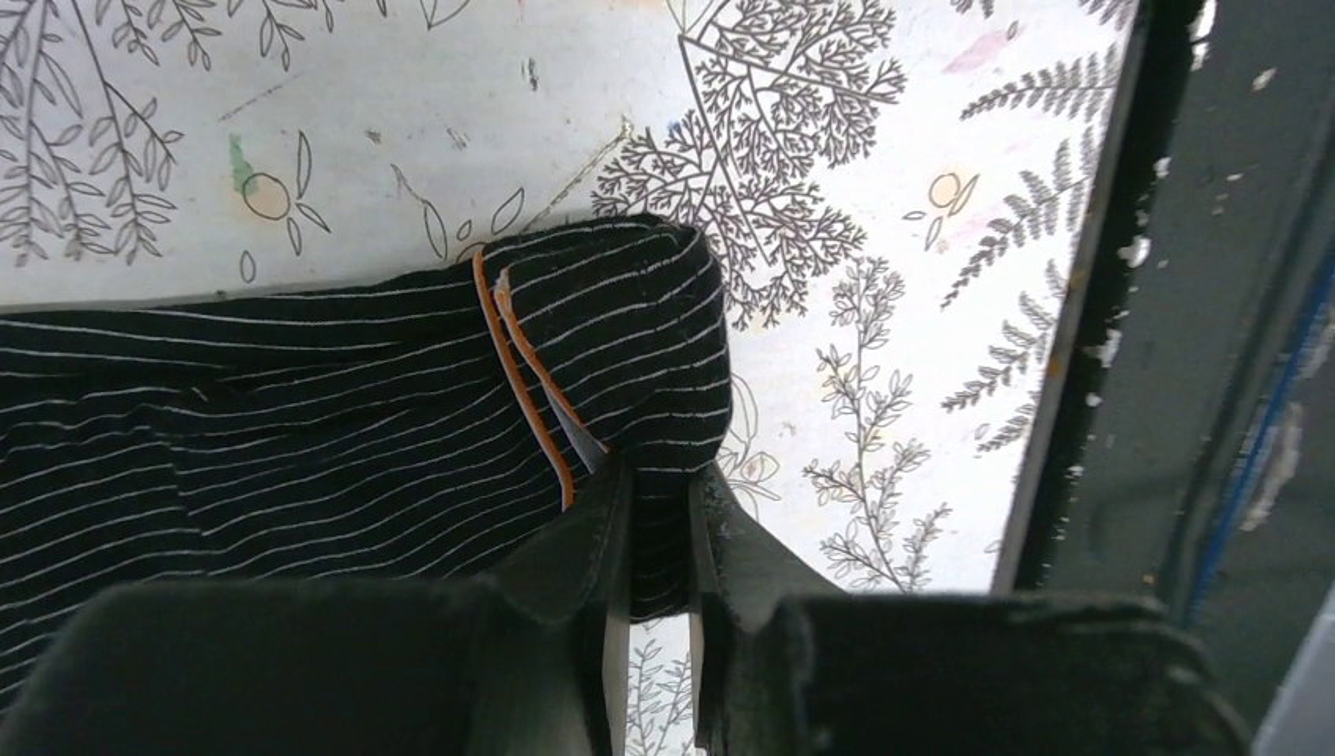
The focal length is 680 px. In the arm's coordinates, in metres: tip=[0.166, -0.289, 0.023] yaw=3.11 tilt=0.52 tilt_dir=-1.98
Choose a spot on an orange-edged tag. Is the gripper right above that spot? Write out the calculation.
Orange-edged tag: at (581, 438)
Where the gripper would land: (648, 439)
Gap right in the image: about -0.017 m
Gap up in the image: about 0.013 m
Image right, in the arm's axes = (cos(yaw), sin(yaw)) = (cos(3.11), sin(3.11)) = (-1.000, 0.032)
Image up, in the arm's axes = (-sin(yaw), cos(yaw)) = (-0.032, -1.000)
Move = gap right * image right + gap up * image up = -0.017 * (-1.000, 0.032) + 0.013 * (-0.032, -1.000) = (0.017, -0.014) m
Goal = tip + move = (0.166, -0.289) + (0.017, -0.014) = (0.183, -0.303) m
Distance to move = sqrt(0.017^2 + (-0.014)^2) = 0.022 m
Lined up (within 0.02 m)? 0.022 >= 0.02, so no
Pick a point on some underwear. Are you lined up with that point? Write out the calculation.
Underwear: at (315, 426)
Where the gripper would land: (648, 439)
Gap right in the image: about -0.073 m
Gap up in the image: about 0.010 m
Image right, in the arm's axes = (cos(yaw), sin(yaw)) = (cos(3.11), sin(3.11)) = (-1.000, 0.032)
Image up, in the arm's axes = (-sin(yaw), cos(yaw)) = (-0.032, -1.000)
Move = gap right * image right + gap up * image up = -0.073 * (-1.000, 0.032) + 0.010 * (-0.032, -1.000) = (0.073, -0.012) m
Goal = tip + move = (0.166, -0.289) + (0.073, -0.012) = (0.239, -0.301) m
Distance to move = sqrt(0.073^2 + (-0.012)^2) = 0.074 m
Lined up (within 0.02 m)? 0.074 >= 0.02, so no
